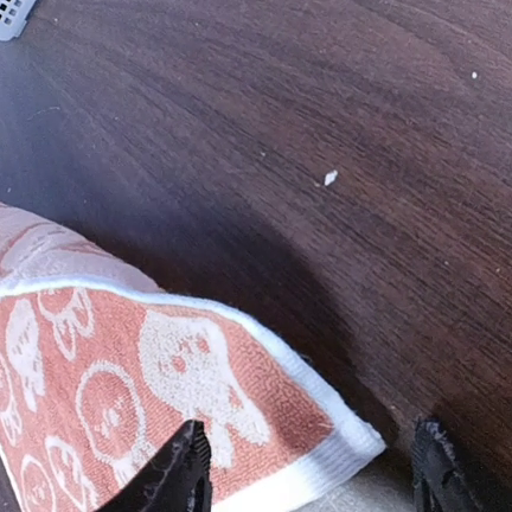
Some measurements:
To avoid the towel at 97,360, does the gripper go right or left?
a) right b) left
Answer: a
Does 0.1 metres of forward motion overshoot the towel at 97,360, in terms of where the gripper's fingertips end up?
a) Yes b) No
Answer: a
